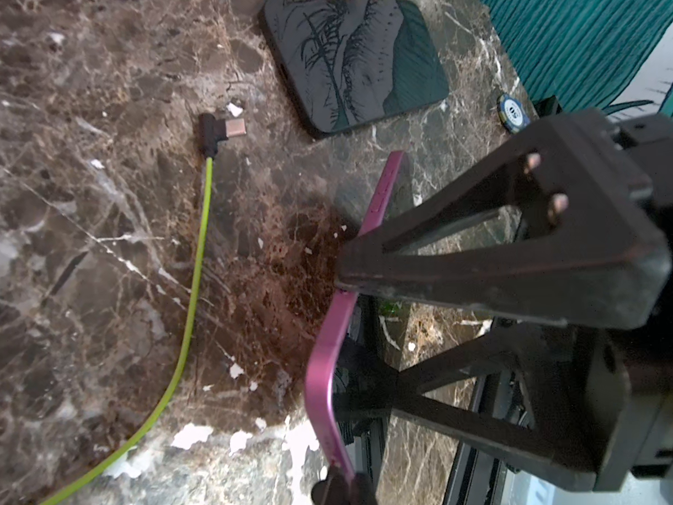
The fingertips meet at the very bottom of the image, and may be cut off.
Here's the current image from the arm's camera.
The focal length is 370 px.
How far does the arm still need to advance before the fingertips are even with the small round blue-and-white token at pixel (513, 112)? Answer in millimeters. about 341mm
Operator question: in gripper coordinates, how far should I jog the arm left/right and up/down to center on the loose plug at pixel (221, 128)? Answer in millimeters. left: 56mm, then up: 70mm
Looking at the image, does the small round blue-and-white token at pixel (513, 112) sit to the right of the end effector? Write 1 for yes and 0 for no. 1
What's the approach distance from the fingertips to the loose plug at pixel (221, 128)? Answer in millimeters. about 112mm
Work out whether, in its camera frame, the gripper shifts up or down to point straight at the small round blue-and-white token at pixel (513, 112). up
